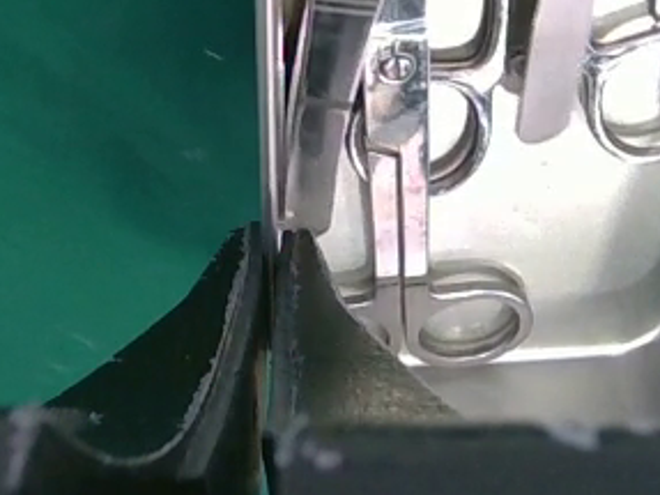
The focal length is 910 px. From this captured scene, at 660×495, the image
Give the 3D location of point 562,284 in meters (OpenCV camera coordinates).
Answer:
(0.052, 0.008, 0.204)

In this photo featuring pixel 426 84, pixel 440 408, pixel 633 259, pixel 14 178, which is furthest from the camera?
pixel 633 259

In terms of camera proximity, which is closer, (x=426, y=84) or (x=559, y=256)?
(x=426, y=84)

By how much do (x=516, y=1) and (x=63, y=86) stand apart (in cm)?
8.6

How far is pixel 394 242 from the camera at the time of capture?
7.12 inches

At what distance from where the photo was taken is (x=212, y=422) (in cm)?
7.5

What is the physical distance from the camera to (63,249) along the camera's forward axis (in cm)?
19.7

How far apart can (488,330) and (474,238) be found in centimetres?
2.5

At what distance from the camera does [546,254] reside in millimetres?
197

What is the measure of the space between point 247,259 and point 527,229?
0.279 feet

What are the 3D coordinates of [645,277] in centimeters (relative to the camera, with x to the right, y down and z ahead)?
(7.1, 0.6, 20.7)

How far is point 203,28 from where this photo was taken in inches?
6.61

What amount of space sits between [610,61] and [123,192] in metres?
0.10

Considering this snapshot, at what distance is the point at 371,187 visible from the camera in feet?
0.57

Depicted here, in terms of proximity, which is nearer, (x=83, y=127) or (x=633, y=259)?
(x=83, y=127)

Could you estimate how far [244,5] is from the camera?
6.58 inches

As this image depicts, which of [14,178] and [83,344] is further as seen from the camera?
[83,344]

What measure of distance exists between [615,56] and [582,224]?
4.2 cm

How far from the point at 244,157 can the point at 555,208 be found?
0.215ft

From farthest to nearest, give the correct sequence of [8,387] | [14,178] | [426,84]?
[8,387] → [14,178] → [426,84]

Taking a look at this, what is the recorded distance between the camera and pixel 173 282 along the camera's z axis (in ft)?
0.69

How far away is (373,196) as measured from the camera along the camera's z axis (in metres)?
0.17

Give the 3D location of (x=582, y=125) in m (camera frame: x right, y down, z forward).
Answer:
(0.049, -0.024, 0.175)
